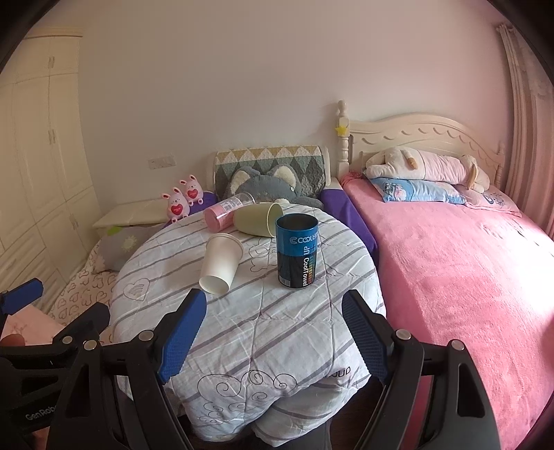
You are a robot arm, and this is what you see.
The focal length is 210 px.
Q1. From this view, does the dark blue cup @ (297, 250) appear narrower than 3 centimetres?
A1. no

Q2. With the plush toy as the destination, does the green cup @ (258, 219) travel closer to the camera or farther from the camera?
A2. farther

Q3. In this photo, with respect to the white paper cup @ (220, 263), does the plush toy appear left or right?
A3. right

Q4. To reach the striped cloth @ (263, 322) in this image, which way should the green cup @ (258, 219) go vertically?
A4. down

